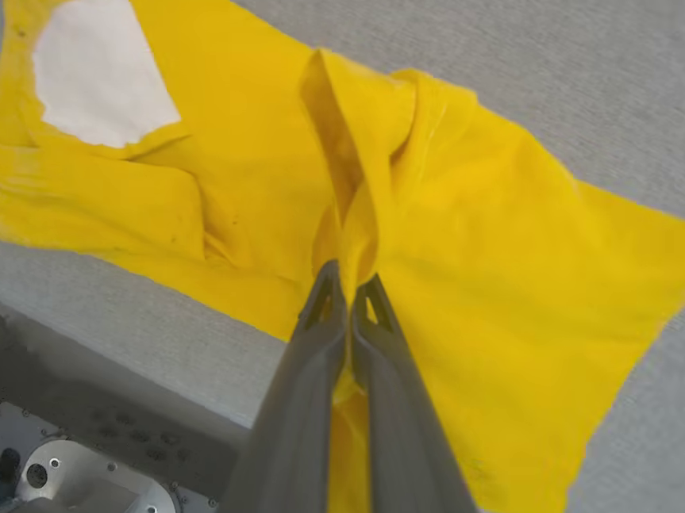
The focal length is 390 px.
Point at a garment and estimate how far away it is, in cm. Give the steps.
Location: (227, 159)
Edges: (3, 43), (623, 378)
Size in the image = √((623 - 3)² + (378 - 43)²) = 705 px
Actual size ≈ 32.6 cm
Distance from the camera = focal length × actual size / size in the image = 390 × 32.6 / 705 = 18.0 cm
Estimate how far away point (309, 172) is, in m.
0.172
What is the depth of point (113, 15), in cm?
16.1
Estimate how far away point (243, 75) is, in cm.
16.7
